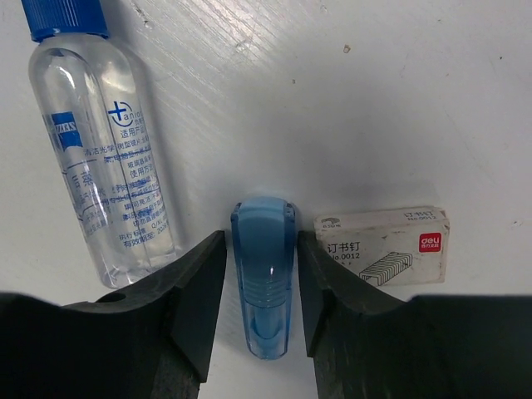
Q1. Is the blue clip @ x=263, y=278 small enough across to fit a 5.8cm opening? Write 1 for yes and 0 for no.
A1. 1

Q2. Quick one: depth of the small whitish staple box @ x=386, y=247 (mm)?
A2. 131mm.

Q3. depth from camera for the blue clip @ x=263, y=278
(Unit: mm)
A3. 140mm.

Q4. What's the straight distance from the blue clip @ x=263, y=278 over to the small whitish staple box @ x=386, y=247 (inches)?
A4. 2in.

